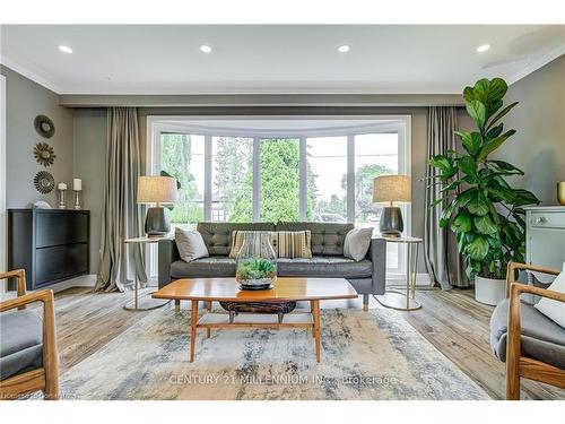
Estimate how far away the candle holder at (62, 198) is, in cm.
371.6
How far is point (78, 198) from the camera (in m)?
3.826
